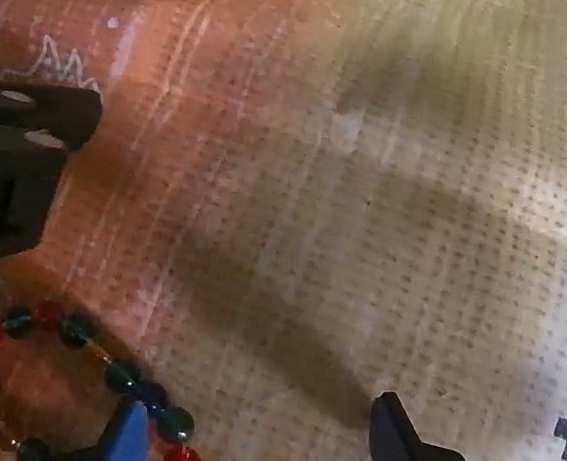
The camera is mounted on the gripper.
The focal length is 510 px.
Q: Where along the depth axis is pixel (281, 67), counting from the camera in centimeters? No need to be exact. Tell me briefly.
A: Somewhere near 15cm.
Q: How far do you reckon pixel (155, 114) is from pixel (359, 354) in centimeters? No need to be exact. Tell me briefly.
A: ~9cm
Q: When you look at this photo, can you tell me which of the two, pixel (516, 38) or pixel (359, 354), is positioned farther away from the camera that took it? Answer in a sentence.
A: Pixel (516, 38) is further.
